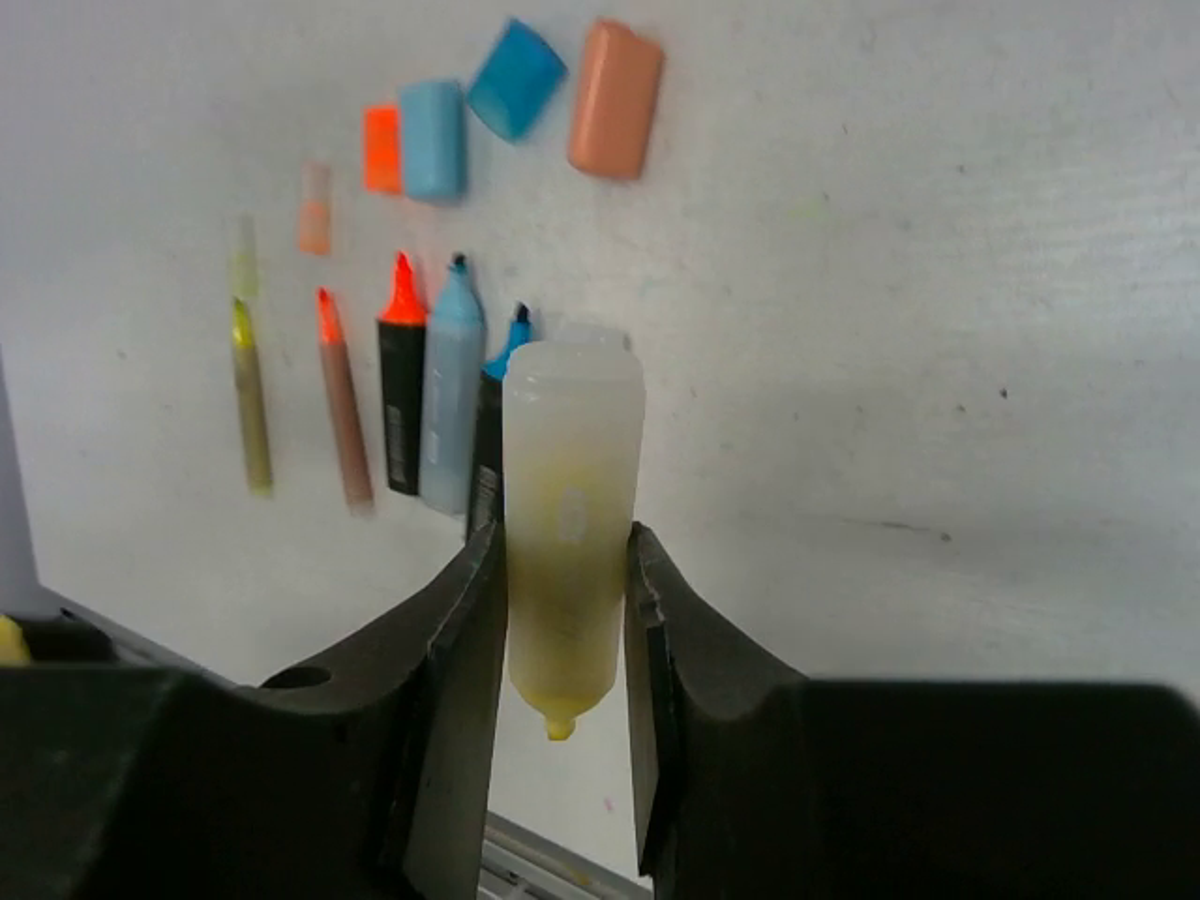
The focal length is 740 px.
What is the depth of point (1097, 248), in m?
0.168
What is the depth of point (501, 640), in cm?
13.0
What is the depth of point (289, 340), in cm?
36.8
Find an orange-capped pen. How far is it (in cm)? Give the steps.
Location: (334, 357)
Endpoints: (322, 287), (362, 510)
Size in pixels = sqrt((362 - 322)^2 + (510 - 287)^2) = 227 px
Physical size ≈ 10.4 cm
Depth = focal length * physical size / size in pixels = 740 * 10.4 / 227 = 33.9 cm
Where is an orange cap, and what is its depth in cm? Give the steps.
Location: (381, 120)
Endpoints: (382, 107), (382, 192)
Size in pixels = 192 - 107 = 85 px
Physical size ≈ 3.1 cm
Depth = focal length * physical size / size in pixels = 740 * 3.1 / 85 = 27.0 cm
